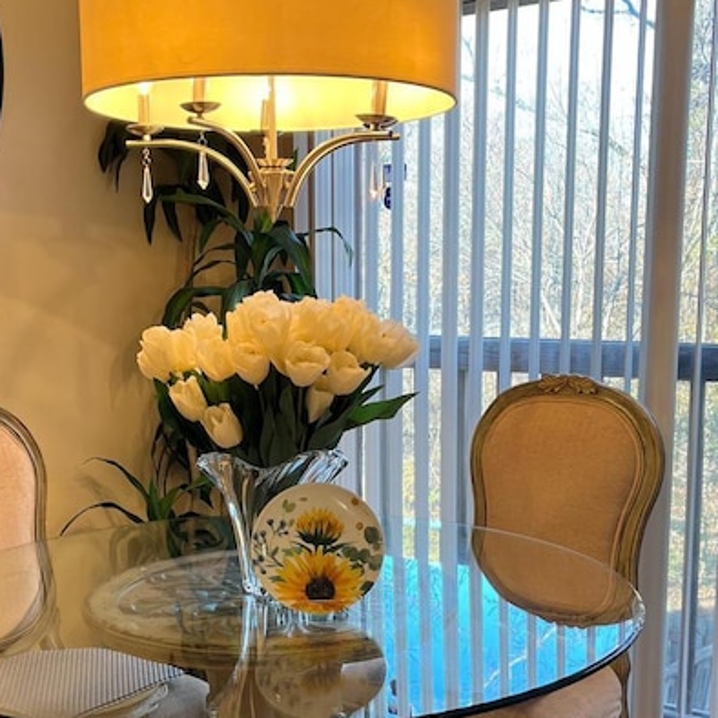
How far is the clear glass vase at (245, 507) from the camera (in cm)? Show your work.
Endpoints: (196, 463), (346, 463)
Physical size: about 25.6 cm
Size in pixels = 346 - 196 = 150 px
Focal length: about 1150 px
Depth = focal length * physical size / size in pixels = 1150 * 25.6 / 150 = 196.3 cm
